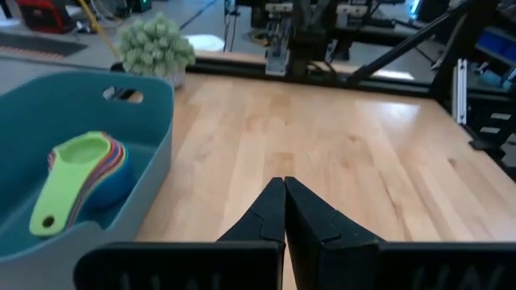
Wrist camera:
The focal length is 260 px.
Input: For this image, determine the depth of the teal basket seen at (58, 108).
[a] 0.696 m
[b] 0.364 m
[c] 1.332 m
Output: b
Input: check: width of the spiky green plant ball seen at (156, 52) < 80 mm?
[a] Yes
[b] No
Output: b
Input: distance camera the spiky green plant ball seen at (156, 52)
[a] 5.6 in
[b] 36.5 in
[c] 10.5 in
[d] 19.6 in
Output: d
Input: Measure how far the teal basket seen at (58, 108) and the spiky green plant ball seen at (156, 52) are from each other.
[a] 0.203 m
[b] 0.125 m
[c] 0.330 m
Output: a
